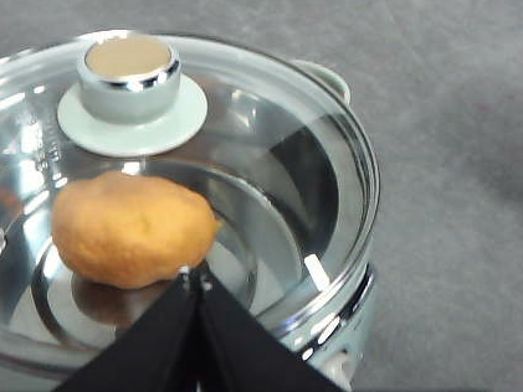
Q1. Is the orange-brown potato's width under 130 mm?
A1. Yes

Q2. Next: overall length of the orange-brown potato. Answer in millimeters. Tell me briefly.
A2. Estimated 76 mm.

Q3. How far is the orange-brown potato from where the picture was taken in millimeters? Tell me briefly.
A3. I'd say 245 mm.

